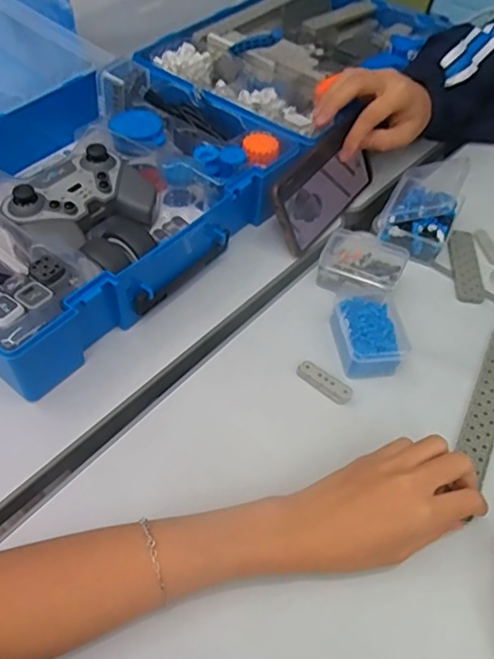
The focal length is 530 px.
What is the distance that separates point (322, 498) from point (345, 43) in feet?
2.05

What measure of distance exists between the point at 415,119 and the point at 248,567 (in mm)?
478

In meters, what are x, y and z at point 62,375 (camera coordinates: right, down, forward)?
(-0.154, 0.039, 0.430)

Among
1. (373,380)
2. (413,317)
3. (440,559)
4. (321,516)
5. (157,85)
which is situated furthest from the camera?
(157,85)

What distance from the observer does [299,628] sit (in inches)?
13.08

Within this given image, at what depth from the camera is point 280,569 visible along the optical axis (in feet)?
1.07

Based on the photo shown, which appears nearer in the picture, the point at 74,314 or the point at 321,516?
the point at 321,516

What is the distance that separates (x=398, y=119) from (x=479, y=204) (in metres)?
0.14

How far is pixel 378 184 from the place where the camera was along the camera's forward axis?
64.7 centimetres

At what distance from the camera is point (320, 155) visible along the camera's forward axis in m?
0.56

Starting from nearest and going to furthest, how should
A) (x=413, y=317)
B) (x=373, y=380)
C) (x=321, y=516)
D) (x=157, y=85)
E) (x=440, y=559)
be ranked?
1. (x=321, y=516)
2. (x=440, y=559)
3. (x=373, y=380)
4. (x=413, y=317)
5. (x=157, y=85)

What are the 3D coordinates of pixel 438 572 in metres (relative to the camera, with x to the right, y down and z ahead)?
(0.133, 0.170, 0.364)

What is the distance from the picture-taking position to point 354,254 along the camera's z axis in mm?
538

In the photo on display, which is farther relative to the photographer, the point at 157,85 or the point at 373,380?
the point at 157,85

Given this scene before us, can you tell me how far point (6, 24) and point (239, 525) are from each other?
697 millimetres

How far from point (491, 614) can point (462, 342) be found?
0.768 ft

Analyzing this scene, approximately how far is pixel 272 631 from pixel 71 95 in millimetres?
584

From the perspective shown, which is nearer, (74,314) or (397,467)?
(397,467)

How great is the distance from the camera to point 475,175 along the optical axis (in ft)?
2.19

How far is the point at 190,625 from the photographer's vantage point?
1.072 ft

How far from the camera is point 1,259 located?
50.8 centimetres

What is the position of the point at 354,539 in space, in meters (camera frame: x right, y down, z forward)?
(0.068, 0.135, 0.331)

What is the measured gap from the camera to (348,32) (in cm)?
76.7
